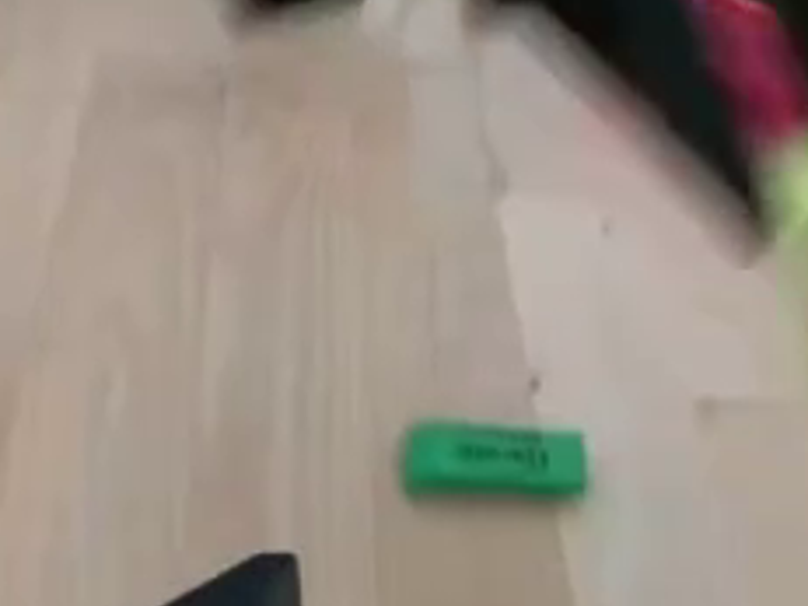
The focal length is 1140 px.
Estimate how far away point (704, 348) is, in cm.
35.3
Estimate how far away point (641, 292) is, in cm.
36.8
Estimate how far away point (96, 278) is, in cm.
33.4
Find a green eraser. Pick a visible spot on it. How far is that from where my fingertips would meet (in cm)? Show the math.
Where the fingertips would meet: pixel (639, 594), depth ≈ 10.9 cm
Green eraser: pixel (494, 460), depth ≈ 29.9 cm
Forward = object depth − fingertip depth = 29.9 − 10.9 = 19.0 cm
Right of the fingertips ≈ -2.0 cm
Down from the fingertips ≈ -0.3 cm
Total distance = √(forward² + right² + down²) = √(19.0² + (-2.0)² + (-0.3)²) = 19.1 cm
